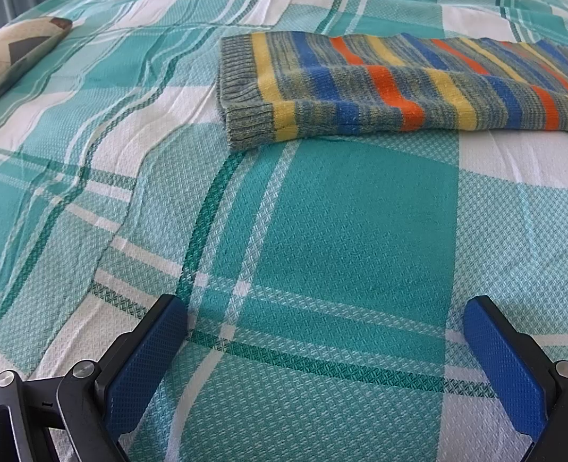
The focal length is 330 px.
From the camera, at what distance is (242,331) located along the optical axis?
0.090 meters

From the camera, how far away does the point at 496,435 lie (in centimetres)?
6.2

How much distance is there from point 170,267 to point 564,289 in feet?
0.447

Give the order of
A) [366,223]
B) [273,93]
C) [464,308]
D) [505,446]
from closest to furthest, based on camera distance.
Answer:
1. [505,446]
2. [464,308]
3. [366,223]
4. [273,93]

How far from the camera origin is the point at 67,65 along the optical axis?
236 millimetres

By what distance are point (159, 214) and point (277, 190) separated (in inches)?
1.80

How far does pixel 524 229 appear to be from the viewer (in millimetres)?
99

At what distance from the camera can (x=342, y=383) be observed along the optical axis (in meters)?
0.079

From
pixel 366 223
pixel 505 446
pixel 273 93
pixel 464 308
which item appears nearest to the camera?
pixel 505 446

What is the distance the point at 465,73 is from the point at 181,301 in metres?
0.161

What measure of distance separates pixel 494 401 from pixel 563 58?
0.294 metres

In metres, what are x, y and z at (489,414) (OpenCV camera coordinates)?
(0.053, 0.052, 0.066)

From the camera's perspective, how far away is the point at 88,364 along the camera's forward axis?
0.221 feet

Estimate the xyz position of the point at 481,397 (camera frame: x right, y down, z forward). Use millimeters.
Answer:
(52, 47, 70)

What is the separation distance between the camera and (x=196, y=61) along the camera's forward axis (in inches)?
7.33

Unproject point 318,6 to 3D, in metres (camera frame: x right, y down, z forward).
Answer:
(0.024, -0.189, 0.229)

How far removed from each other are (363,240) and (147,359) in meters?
0.075

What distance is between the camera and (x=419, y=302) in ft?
0.294

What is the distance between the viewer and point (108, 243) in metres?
0.111

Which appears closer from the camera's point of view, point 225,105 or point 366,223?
point 366,223

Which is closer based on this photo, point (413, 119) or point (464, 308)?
point (464, 308)

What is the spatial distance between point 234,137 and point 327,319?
0.083m

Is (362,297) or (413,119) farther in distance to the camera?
(413,119)
